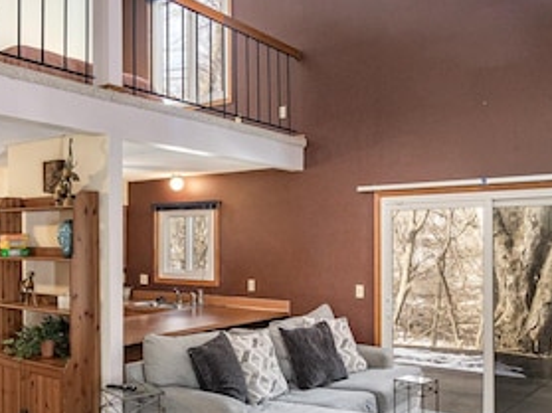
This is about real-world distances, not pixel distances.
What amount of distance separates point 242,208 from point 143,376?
9.26ft

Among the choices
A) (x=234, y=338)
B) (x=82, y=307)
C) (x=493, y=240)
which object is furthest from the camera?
(x=493, y=240)

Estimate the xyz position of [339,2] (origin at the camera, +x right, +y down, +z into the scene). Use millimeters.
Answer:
(563, -1938, 6137)

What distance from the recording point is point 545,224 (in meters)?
5.18

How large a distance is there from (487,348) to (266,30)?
12.3 feet

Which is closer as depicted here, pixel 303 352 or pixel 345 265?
pixel 303 352

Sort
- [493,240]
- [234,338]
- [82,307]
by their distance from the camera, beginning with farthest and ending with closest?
[493,240], [234,338], [82,307]

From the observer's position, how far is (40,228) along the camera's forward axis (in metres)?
4.21

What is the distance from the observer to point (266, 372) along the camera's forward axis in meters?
4.41

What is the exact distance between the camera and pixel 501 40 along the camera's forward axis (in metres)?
5.28

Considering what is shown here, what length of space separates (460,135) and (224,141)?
195cm

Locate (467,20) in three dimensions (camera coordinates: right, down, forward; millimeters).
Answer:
(1524, -1514, 5434)

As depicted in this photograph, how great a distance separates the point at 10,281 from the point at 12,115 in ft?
5.05

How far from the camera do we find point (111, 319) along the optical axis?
12.7ft

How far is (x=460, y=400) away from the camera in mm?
5480

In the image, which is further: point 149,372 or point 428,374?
point 428,374

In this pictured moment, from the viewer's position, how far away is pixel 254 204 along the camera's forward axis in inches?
256

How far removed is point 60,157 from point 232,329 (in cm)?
213

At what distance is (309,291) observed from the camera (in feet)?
20.1

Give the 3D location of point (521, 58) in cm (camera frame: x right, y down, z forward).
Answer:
(185, -114, 521)

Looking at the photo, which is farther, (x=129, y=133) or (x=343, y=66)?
(x=343, y=66)

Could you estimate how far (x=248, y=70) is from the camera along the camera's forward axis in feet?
21.1

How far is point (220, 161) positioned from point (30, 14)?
3088 millimetres
